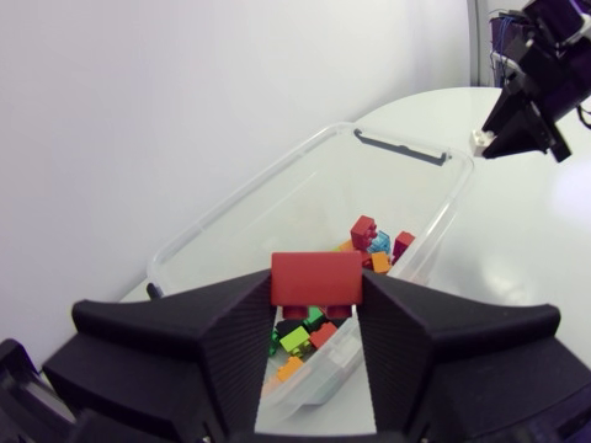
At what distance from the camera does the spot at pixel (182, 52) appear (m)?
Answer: 0.377 meters
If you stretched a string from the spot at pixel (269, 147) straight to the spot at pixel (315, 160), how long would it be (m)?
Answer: 0.283 meters
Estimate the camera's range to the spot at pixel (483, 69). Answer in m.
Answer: 0.670 meters
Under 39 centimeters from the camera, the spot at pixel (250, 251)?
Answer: yes
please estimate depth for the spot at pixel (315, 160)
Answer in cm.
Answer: 32.7 centimeters
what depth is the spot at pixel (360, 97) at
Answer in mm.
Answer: 704 millimeters
